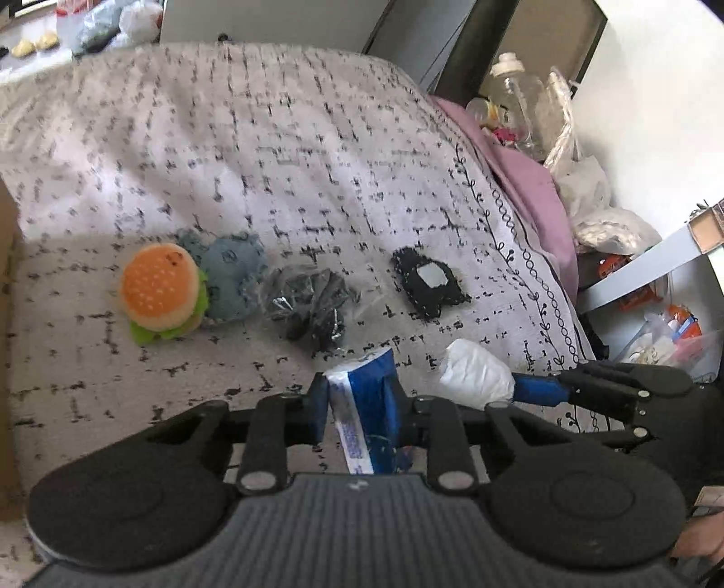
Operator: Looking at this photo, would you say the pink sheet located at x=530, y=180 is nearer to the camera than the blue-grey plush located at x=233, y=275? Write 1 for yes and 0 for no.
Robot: 0
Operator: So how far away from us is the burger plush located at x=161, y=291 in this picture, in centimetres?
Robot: Approximately 15.9 centimetres.
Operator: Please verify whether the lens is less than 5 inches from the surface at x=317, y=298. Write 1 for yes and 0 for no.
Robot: 0
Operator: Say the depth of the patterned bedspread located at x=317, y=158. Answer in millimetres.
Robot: Approximately 306 millimetres.
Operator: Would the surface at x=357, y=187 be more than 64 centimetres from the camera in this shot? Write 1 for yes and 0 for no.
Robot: 0
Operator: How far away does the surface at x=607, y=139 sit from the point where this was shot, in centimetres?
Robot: Approximately 59.6 centimetres.
